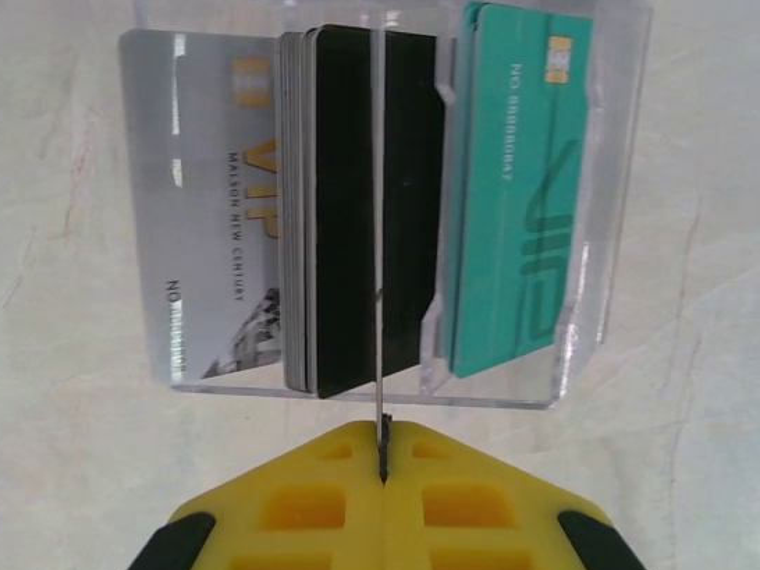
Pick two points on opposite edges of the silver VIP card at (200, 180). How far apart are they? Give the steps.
Real size ≈ 8.4 cm
Edge pixels: (197, 33), (205, 376)
Apparent size = √((205 − 197)² + (376 − 33)²) = 343 px
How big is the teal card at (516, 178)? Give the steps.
Real size ≈ 8.8 cm
Edge pixels: (504, 362), (528, 10)
Apparent size = √((528 − 504)² + (362 − 10)²) = 353 px
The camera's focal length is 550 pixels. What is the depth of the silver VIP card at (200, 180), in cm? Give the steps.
Distance = focal length × real size ÷ apparent size = 550 × 8.4 ÷ 343 = 13.5 cm
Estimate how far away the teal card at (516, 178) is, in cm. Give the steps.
Distance = focal length × real size ÷ apparent size = 550 × 8.8 ÷ 353 = 13.7 cm
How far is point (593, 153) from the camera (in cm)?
15.3
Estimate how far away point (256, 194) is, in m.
0.137
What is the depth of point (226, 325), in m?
0.141
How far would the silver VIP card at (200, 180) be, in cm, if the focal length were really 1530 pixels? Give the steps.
Distance = focal length × real size ÷ apparent size = 1530 × 8.4 ÷ 343 = 37.5 cm
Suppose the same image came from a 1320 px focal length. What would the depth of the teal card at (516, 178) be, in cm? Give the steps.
Distance = focal length × real size ÷ apparent size = 1320 × 8.8 ÷ 353 = 32.9 cm
